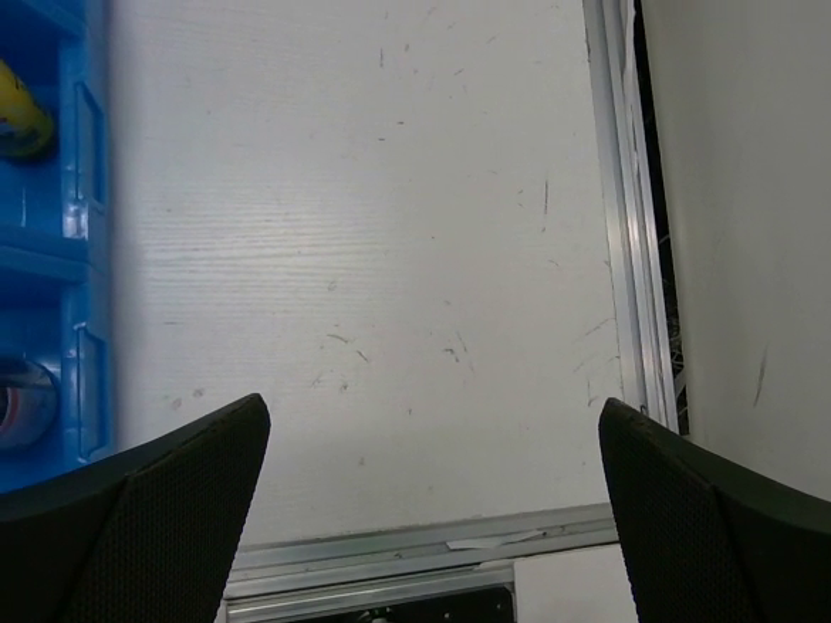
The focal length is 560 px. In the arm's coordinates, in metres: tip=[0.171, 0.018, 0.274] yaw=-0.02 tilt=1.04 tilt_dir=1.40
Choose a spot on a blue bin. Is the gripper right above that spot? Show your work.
Blue bin: pixel (54, 268)
Spot straight below the gripper: (355, 416)
Error right in the picture ≈ -0.171 m
Error up in the picture ≈ 0.079 m
Picture right, in the arm's axes = (cos(yaw), sin(yaw)) = (cos(-0.02), sin(-0.02)) = (1.000, -0.020)
Picture up, in the arm's axes = (-sin(yaw), cos(yaw)) = (0.020, 1.000)
Move = error right × picture right + error up × picture up = -0.171 × (1.000, -0.020) + 0.079 × (0.020, 1.000) = (-0.169, 0.082) m
Goal = tip + move = (0.171, 0.018) + (-0.169, 0.082) = (0.002, 0.100) m
Distance to move = √((-0.169)² + 0.082²) = 0.188 m
Lined up (within 0.02 m)? 0.188 ≥ 0.02, so no
